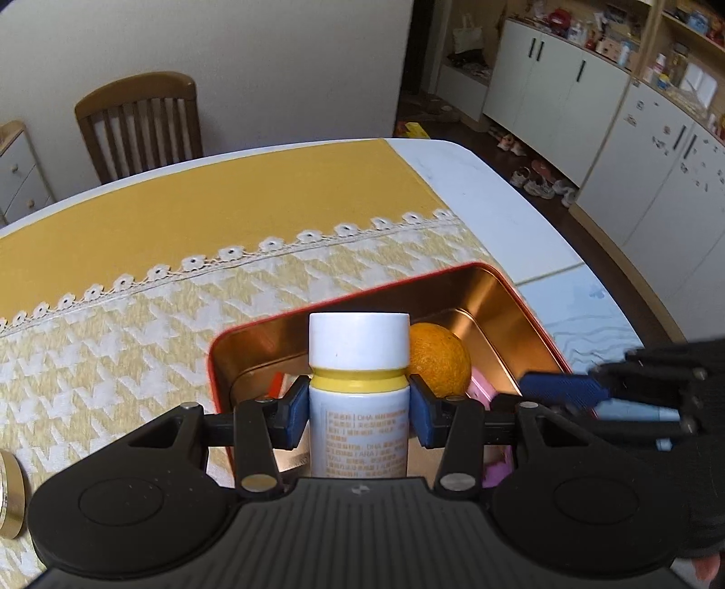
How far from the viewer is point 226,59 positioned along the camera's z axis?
29.38 inches

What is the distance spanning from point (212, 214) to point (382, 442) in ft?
0.925

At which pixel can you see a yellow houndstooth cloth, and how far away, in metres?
[136, 326], 0.227 metres

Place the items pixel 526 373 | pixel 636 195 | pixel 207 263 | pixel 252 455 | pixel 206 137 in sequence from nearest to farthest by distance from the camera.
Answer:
pixel 252 455 < pixel 526 373 < pixel 207 263 < pixel 206 137 < pixel 636 195

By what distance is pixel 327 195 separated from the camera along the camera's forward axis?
1.107 feet

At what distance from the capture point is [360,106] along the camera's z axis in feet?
3.452

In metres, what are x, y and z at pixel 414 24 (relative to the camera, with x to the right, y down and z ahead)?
(0.445, -2.257, 2.036)

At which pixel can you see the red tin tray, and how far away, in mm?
(521, 313), 196 mm

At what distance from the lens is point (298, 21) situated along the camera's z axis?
0.733m

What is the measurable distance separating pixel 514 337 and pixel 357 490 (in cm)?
18.5

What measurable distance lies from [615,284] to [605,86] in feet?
3.530

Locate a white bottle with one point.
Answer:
(358, 385)

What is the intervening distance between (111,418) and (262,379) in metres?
0.120

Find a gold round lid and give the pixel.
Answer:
(9, 499)

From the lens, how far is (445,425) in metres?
0.099

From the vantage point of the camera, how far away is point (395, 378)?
129 mm

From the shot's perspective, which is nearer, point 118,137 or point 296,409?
point 296,409

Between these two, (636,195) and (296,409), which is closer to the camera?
(296,409)

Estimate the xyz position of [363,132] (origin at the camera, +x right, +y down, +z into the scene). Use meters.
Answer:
(0.014, -0.630, 1.145)

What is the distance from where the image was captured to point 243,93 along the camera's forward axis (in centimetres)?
85.9

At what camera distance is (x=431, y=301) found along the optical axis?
8.95 inches
